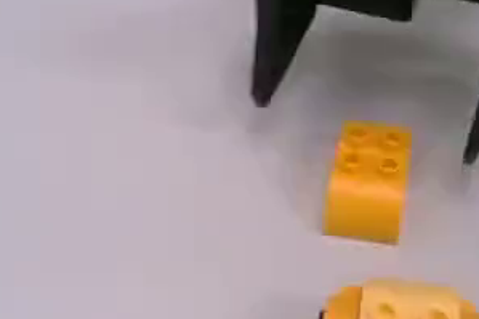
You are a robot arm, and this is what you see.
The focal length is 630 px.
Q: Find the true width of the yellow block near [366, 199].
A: 3.1cm
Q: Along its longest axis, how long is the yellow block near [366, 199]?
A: 5.2cm
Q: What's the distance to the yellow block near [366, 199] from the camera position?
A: 25.6cm
